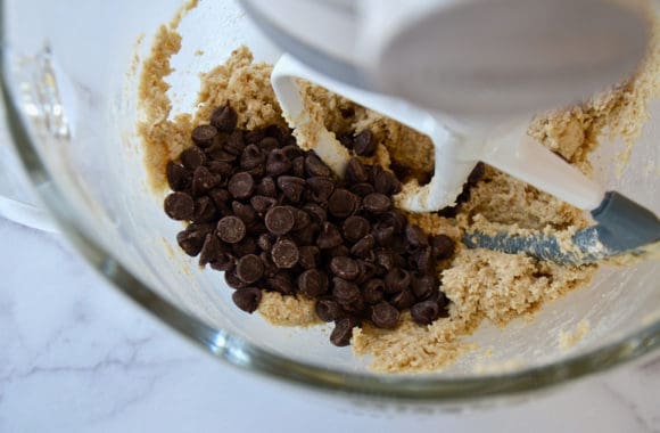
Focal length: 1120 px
The physical length of the pile of chocolate chips comes to roughly 4.8 inches.
The camera is separated from the white stand mixer part near <444, 144> by 14.6 inches.
The camera sees the pile of chocolate chips at a depth of 17.3 inches.
The distance from the pile of chocolate chips near <303, 227> to the white stand mixer part near <444, 144> is 3.5 inches.
